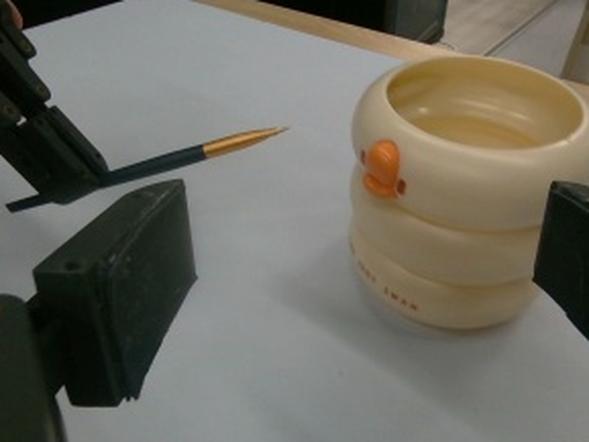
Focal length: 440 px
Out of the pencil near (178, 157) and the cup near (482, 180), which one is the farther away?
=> the pencil
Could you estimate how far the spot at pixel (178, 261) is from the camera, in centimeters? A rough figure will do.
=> about 10cm
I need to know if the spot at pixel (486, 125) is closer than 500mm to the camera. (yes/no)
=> yes
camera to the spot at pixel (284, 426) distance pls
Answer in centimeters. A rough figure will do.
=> about 18cm
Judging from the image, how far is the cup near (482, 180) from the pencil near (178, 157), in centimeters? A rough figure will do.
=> about 13cm
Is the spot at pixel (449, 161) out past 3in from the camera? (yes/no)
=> yes
